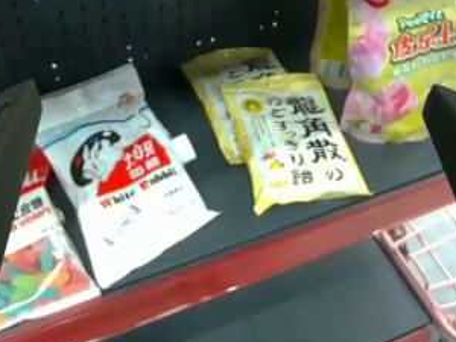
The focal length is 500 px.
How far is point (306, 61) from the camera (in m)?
0.71
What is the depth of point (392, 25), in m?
0.52
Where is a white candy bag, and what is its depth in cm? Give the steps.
Pixel: (102, 137)
Edges: (69, 195), (169, 139)
Size in pixels = √((169 − 69)² + (195 − 139)²) = 115 px
True size ≈ 12.2 cm
Distance = focal length × true size / size in pixels = 500 × 12.2 / 115 = 53.0 cm
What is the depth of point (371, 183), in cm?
56.4
